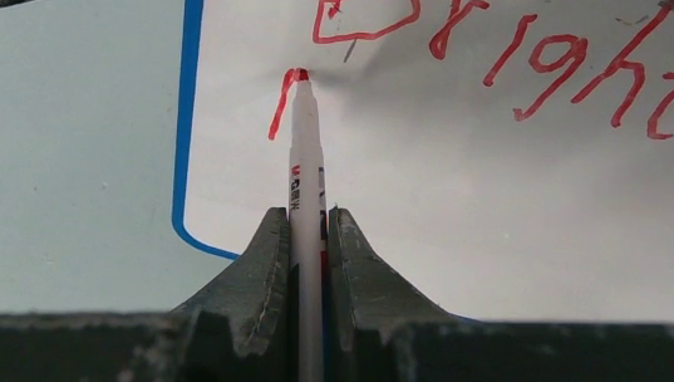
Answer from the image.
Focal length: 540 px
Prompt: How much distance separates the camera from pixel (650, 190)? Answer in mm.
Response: I'd estimate 193 mm.

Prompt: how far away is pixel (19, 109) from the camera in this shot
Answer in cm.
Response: I'd estimate 27.2 cm.

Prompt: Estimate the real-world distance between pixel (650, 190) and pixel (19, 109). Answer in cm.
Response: ~29.1 cm

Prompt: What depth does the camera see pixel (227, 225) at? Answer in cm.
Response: Its depth is about 24.7 cm.

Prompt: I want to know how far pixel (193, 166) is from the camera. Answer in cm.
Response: Somewhere near 21.6 cm.

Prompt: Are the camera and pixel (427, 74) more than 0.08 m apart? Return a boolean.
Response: True

